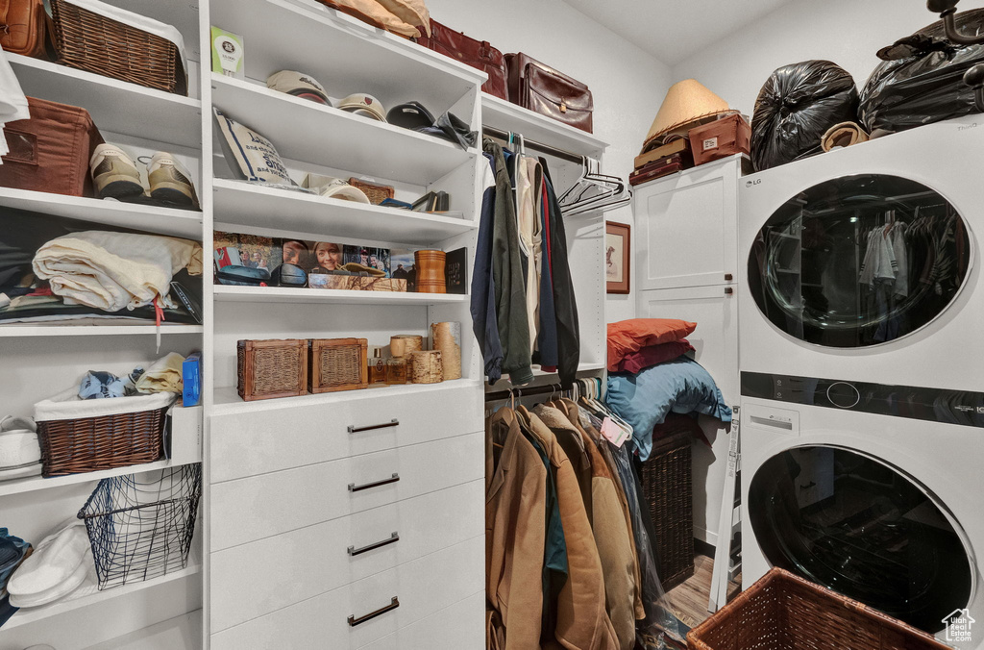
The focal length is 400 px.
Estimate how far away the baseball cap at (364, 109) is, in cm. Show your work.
Edge pixels: (339, 102), (386, 116)
Actual size: about 15.6 cm
Apparent size = sqrt((386 - 339)^2 + (116 - 102)^2) = 49 px
Depth = focal length * actual size / apparent size = 400 * 15.6 / 49 = 127.3 cm
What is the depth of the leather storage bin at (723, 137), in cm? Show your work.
Edge pixels: (690, 145), (750, 132)
Actual size: about 31.2 cm
Apparent size = sqrt((750 - 690)^2 + (145 - 132)^2) = 61 px
Depth = focal length * actual size / apparent size = 400 * 31.2 / 61 = 204.6 cm
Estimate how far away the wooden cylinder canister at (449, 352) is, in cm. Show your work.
Edge pixels: (445, 322), (449, 380)
Actual size: about 21.1 cm
Apparent size = sqrt((449 - 445)^2 + (380 - 322)^2) = 58 px
Depth = focal length * actual size / apparent size = 400 * 21.1 / 58 = 145.5 cm
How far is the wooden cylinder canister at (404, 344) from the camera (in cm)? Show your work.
Edge pixels: (389, 345), (422, 345)
Actual size: about 11.7 cm
Apparent size = 422 - 389 = 33 px
Depth = focal length * actual size / apparent size = 400 * 11.7 / 33 = 141.8 cm
